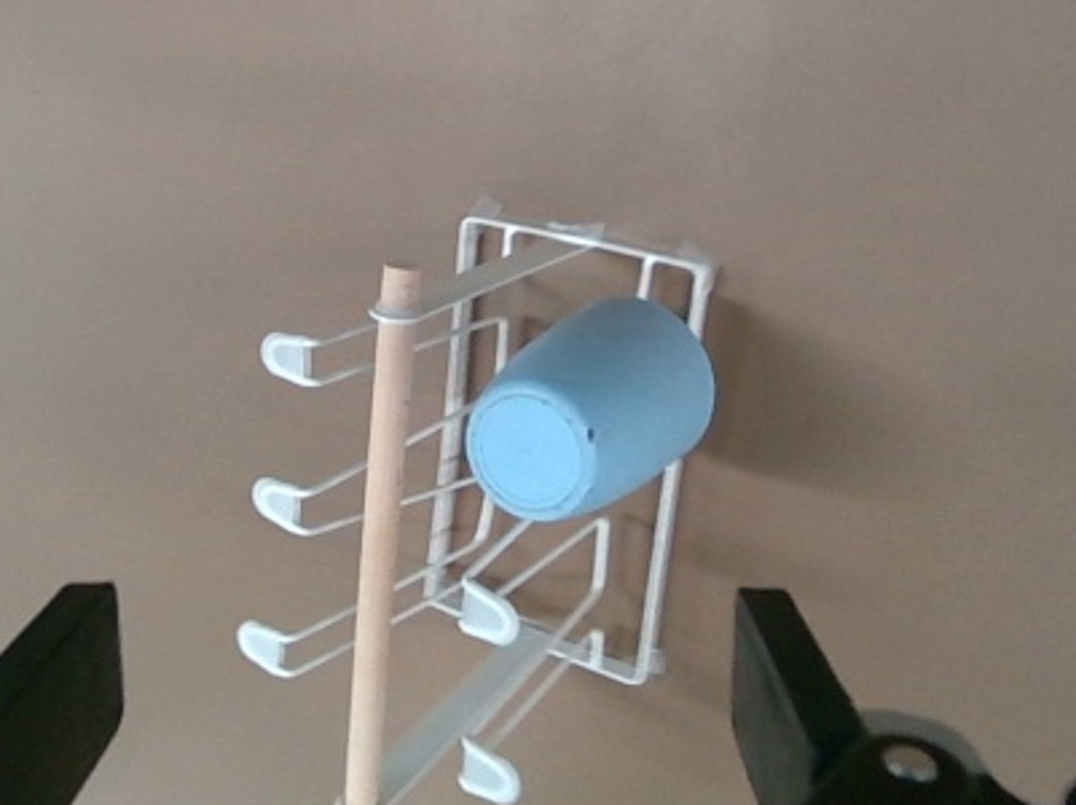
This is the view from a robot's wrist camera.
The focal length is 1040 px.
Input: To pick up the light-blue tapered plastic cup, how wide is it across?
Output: 6.7cm
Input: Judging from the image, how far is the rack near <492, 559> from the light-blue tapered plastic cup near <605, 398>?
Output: 25.0cm
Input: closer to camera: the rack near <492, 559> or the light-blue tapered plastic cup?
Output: The light-blue tapered plastic cup
